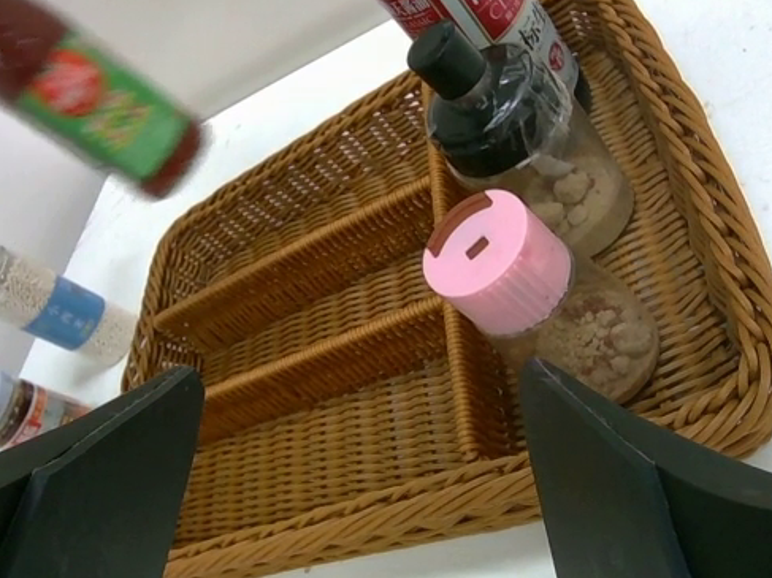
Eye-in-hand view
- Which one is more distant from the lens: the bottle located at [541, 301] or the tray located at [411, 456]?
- The tray is farther.
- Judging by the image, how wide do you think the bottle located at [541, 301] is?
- I'd estimate 0.049 metres.
